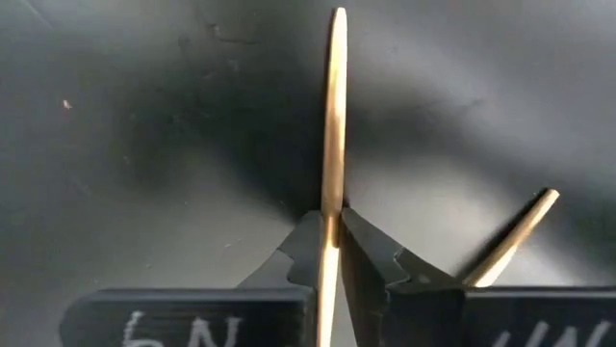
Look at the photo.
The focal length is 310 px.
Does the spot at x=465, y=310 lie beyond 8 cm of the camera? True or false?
false

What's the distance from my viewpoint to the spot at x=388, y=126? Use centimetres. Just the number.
9.6

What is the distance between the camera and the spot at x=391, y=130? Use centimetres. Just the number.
9.6

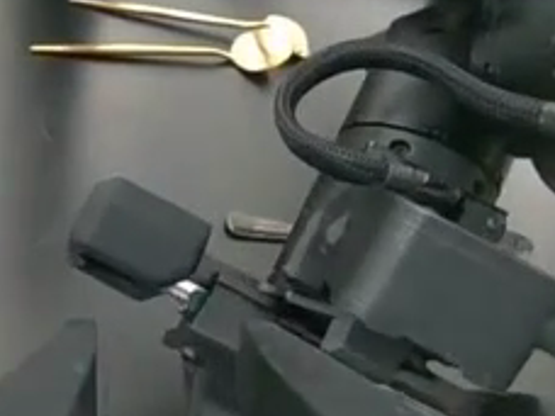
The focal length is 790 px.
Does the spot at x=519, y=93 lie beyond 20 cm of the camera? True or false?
true

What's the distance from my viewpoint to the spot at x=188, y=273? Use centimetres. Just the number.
24.1

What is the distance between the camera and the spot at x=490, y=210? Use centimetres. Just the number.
26.4

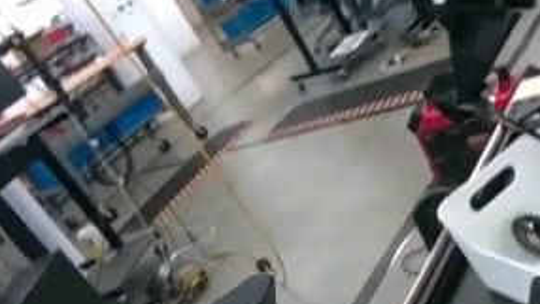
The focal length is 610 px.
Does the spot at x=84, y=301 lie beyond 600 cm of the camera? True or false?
false

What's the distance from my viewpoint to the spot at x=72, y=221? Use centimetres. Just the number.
385.8

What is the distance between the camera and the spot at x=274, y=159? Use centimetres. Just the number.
387.9

